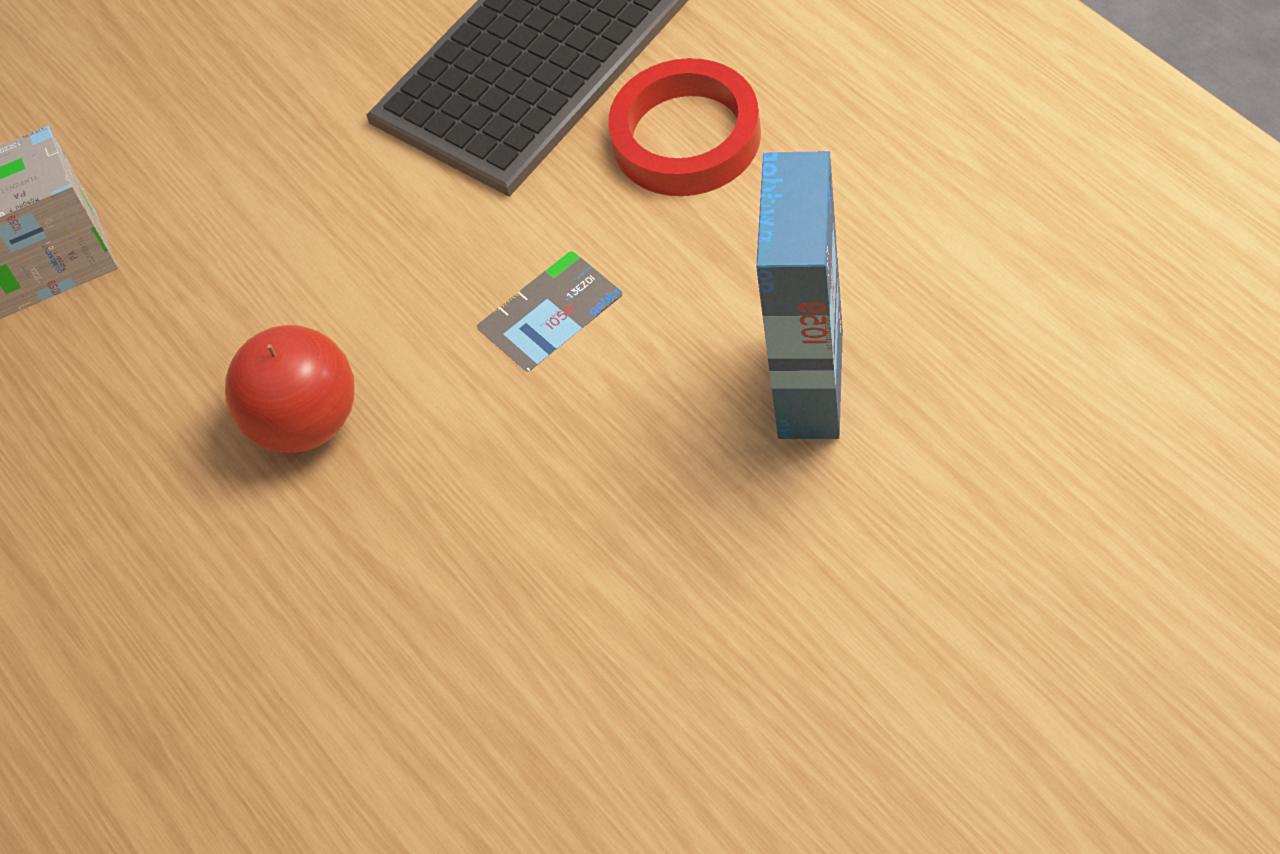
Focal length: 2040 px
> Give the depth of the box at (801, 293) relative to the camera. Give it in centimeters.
114
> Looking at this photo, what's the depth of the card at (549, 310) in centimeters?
135
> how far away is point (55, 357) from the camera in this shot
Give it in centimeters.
138
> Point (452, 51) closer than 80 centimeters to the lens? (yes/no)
no
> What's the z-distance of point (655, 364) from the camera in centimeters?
132
